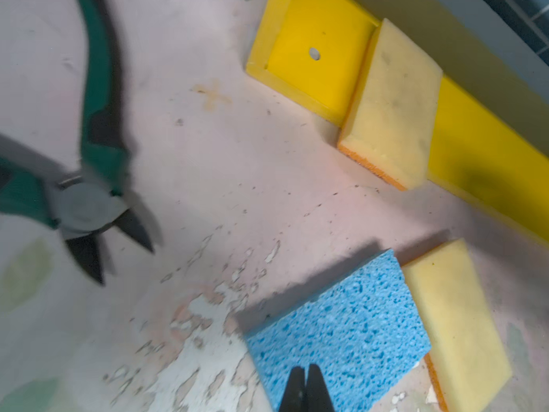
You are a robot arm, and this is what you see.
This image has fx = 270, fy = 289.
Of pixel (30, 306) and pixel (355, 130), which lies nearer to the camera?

pixel (30, 306)

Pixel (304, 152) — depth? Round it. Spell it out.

twenty centimetres

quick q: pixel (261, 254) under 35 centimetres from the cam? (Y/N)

Y

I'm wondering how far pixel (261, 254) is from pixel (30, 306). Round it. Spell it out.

eleven centimetres

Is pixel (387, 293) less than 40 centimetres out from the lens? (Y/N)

Y

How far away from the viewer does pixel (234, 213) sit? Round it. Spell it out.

seventeen centimetres

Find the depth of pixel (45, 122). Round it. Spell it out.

fifteen centimetres

